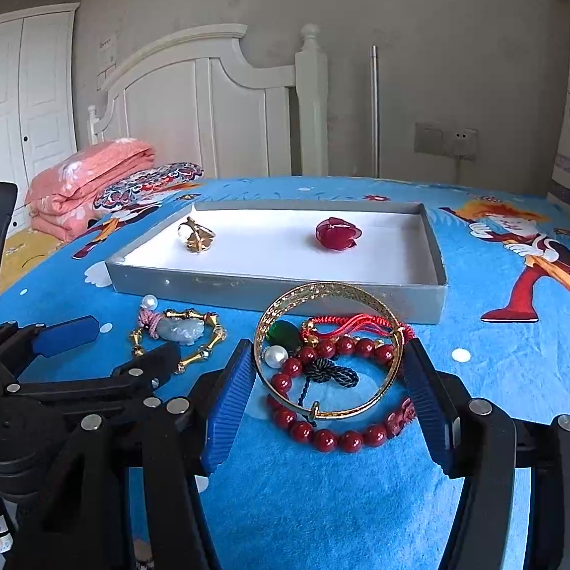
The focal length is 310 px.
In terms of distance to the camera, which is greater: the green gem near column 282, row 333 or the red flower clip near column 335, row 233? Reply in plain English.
Looking at the green gem near column 282, row 333 and the red flower clip near column 335, row 233, the one further back is the red flower clip.
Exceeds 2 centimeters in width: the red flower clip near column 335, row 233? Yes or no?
yes
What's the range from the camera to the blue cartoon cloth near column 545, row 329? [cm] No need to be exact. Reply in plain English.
The depth of the blue cartoon cloth near column 545, row 329 is 19 centimeters.
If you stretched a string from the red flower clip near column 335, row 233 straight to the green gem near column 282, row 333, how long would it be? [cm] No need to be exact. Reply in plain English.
From the red flower clip near column 335, row 233 to the green gem near column 282, row 333 it is 13 centimeters.
